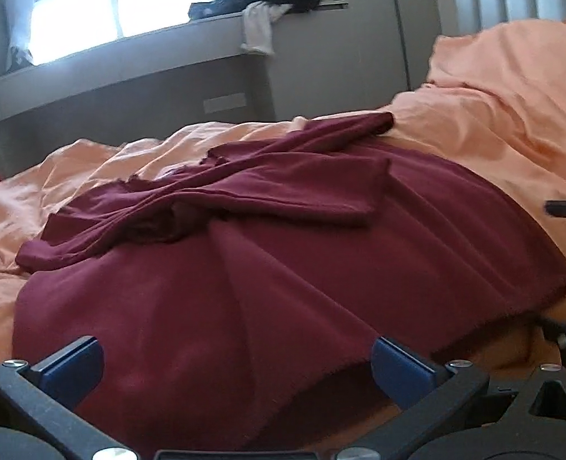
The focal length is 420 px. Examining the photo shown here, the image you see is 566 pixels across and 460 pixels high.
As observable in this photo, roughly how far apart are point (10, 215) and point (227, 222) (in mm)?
524

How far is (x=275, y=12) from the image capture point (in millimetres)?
1721

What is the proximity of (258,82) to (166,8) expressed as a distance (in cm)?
79.6

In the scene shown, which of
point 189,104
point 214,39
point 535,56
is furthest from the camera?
point 189,104

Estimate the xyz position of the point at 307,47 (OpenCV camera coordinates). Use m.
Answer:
(0.133, -0.864, 1.851)

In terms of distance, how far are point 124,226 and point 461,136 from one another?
1.470 feet

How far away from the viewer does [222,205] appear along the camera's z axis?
0.916 ft

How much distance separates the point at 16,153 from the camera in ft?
5.70

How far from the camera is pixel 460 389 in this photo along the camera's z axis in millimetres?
84

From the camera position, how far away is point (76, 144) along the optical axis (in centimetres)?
78.7

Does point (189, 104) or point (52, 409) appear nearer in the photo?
point (52, 409)

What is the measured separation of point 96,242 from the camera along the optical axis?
12.36 inches

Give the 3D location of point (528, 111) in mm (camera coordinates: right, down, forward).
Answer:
(420, -200, 600)

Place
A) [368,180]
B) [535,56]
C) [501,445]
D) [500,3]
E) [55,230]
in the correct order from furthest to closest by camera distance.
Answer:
[500,3], [535,56], [55,230], [368,180], [501,445]

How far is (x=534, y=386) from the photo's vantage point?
0.263 ft

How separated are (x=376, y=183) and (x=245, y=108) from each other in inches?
85.97

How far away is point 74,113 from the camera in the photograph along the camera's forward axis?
2.04 m

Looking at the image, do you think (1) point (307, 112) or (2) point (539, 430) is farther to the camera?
(1) point (307, 112)

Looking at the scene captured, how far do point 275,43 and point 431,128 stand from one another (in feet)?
4.77

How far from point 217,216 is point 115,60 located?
1.77 metres

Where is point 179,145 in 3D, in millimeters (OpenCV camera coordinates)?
(-190, -158, 750)

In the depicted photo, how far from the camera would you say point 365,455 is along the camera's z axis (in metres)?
0.06

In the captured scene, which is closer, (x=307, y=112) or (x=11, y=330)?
(x=11, y=330)
